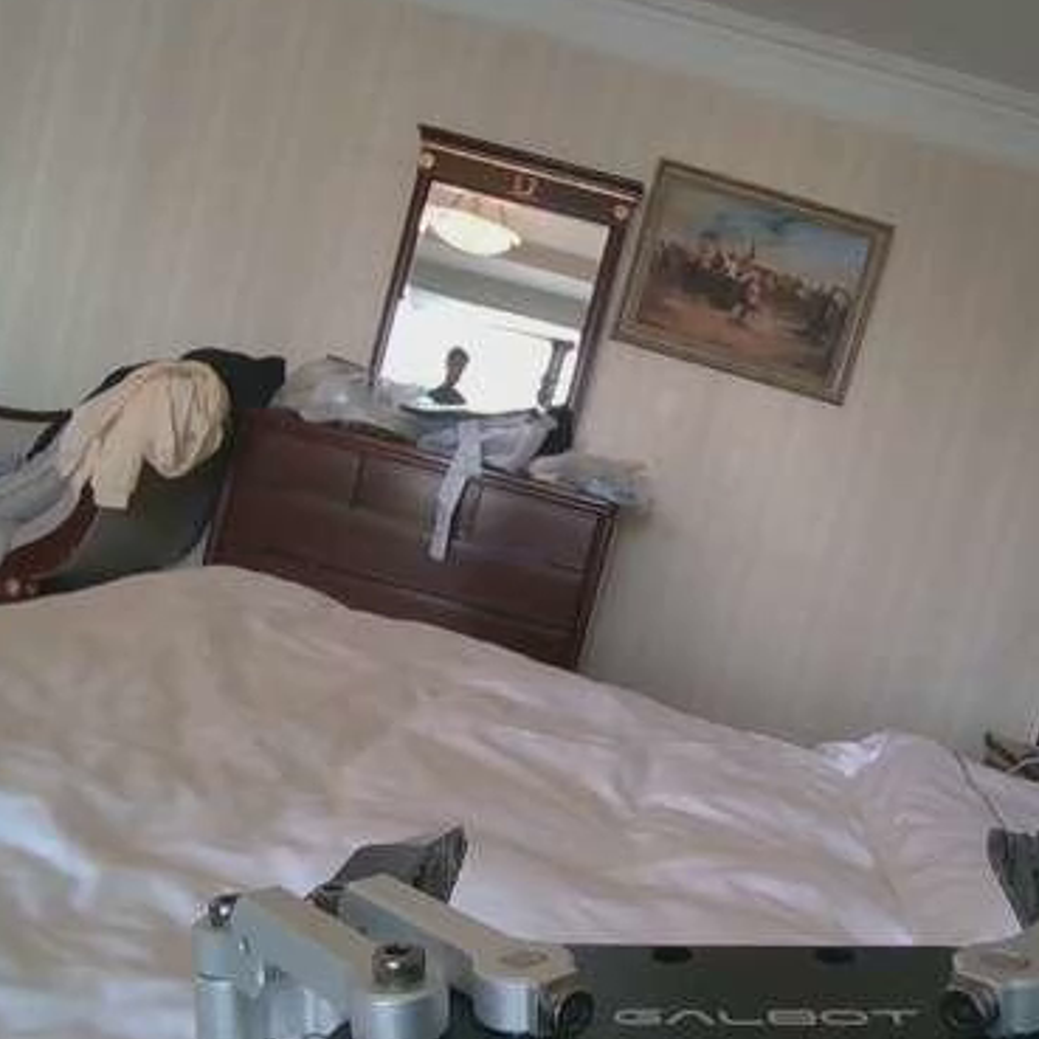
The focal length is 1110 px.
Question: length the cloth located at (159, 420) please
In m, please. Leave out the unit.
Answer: 0.48

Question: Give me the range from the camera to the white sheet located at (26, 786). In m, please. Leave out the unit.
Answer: 0.78

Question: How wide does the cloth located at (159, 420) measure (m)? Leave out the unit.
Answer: 0.29

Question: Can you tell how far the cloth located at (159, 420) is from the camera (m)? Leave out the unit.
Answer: 2.98

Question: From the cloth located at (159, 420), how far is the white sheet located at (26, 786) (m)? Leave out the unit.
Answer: 2.47

